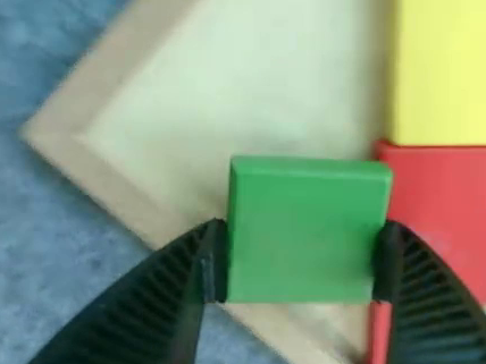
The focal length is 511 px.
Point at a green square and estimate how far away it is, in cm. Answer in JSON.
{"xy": [309, 224], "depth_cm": 11.1}
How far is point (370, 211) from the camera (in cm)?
11.0
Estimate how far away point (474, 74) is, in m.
0.113
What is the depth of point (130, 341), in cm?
8.5
